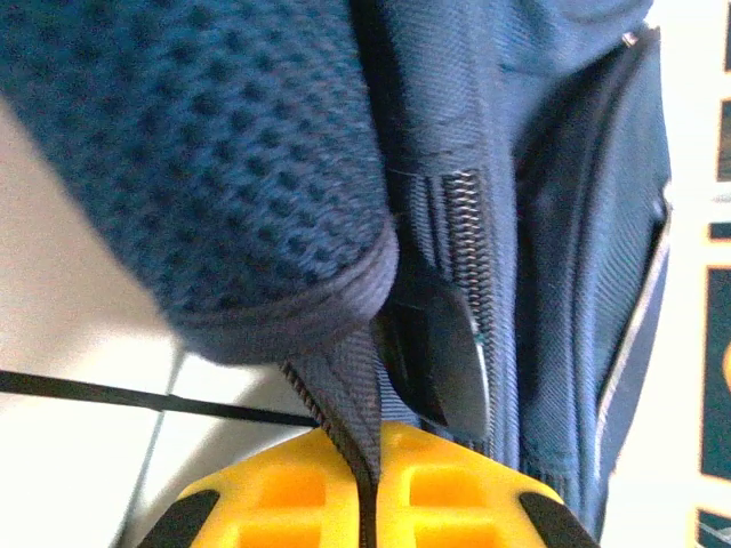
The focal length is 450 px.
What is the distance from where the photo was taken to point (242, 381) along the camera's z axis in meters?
0.131

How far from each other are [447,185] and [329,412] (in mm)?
41

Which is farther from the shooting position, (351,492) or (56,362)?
(56,362)

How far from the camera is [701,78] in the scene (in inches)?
19.89

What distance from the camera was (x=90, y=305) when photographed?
0.098 meters

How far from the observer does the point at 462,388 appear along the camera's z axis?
0.088 m

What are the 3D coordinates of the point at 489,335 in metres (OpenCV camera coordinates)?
(0.024, 0.011, 0.085)

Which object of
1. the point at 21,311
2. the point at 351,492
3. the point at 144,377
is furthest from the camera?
the point at 144,377

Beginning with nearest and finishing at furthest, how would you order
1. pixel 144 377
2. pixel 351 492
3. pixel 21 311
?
pixel 351 492 → pixel 21 311 → pixel 144 377

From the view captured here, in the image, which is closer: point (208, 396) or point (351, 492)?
point (351, 492)

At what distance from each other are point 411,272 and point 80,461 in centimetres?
8.3

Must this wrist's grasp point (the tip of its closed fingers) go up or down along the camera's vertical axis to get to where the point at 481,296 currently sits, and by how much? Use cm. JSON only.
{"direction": "up", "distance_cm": 3.1}

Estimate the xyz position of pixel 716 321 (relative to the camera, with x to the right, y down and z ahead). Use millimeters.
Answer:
(526, 67, 665)

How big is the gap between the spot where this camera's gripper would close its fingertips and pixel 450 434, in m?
0.018

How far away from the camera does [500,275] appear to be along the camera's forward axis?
0.083 m

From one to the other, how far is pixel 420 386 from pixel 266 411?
0.064 metres

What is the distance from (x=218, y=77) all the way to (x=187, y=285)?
25 mm

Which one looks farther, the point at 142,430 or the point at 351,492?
the point at 142,430

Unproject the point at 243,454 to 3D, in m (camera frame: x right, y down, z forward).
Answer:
(-0.035, 0.052, 0.132)

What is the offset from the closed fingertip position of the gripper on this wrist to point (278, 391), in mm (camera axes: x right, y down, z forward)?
(-28, 2, 48)

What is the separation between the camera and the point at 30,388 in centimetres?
8.9

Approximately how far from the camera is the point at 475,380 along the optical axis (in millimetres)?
87

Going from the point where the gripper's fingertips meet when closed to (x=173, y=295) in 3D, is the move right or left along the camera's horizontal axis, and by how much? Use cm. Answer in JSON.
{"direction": "left", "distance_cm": 2.5}

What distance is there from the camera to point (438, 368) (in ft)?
0.292

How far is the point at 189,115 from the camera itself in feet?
0.161

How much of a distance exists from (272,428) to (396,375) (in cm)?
6.2

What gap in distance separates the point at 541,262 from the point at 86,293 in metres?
0.109
